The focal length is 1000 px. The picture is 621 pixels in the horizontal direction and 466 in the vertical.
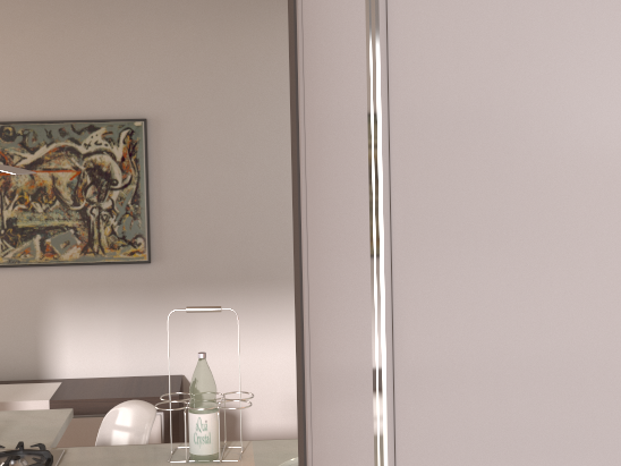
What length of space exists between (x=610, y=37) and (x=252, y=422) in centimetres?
556

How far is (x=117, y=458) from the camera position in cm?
304

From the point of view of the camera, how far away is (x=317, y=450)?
113 centimetres

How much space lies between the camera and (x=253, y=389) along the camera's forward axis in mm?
5673

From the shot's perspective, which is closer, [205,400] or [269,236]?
[205,400]

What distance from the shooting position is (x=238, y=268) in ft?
18.4

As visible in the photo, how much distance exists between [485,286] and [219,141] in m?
5.23

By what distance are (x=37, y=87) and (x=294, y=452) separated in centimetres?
314

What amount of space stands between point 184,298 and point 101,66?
1.36m

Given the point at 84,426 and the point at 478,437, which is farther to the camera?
the point at 84,426

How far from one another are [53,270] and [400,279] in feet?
17.0

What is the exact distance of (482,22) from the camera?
14.8 inches

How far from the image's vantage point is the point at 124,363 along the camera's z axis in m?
5.60

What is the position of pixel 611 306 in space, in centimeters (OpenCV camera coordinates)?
(8, 2, 26)

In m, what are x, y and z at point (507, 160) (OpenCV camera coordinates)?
(0.07, -0.03, 0.35)

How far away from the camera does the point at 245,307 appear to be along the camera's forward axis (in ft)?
18.5

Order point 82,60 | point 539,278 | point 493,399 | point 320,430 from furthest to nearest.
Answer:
point 82,60 → point 320,430 → point 493,399 → point 539,278

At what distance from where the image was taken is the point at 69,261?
5.52 m

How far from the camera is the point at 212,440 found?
2971 mm

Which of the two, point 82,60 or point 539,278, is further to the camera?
point 82,60

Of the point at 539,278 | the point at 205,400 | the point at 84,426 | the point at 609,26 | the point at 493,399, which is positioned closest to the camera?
the point at 609,26

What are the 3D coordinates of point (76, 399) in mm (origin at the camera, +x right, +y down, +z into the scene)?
(-1180, 839, 5055)

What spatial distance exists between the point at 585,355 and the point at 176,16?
540 cm
